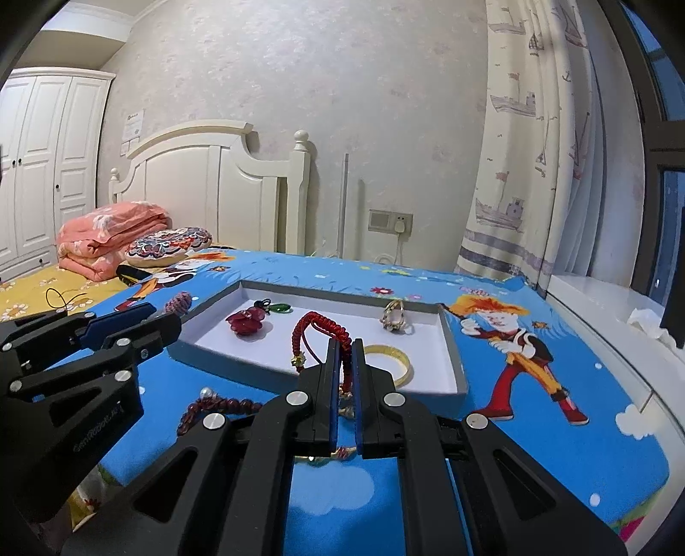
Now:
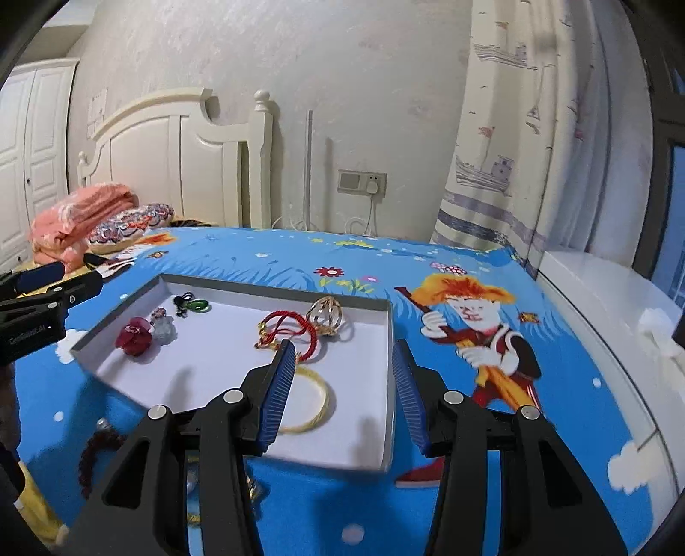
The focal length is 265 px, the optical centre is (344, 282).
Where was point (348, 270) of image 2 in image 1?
[396, 290]
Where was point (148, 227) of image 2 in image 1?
[190, 247]
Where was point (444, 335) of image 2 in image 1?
[478, 333]
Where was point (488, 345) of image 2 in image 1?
[511, 340]
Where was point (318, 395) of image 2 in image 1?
[400, 365]
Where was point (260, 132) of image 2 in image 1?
[299, 170]
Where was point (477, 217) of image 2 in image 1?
[494, 251]
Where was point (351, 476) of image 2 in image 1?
[440, 405]
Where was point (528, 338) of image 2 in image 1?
[540, 338]
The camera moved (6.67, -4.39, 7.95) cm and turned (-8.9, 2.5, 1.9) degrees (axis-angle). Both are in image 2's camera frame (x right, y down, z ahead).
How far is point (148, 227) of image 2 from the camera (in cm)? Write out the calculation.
In image 1: (190, 247)
Lens distortion: too large to triangulate
Depth by eye ~ 68.6 cm
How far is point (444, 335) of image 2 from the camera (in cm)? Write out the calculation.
In image 1: (478, 333)
Lens distortion: too large to triangulate
Depth by eye ~ 26.4 cm
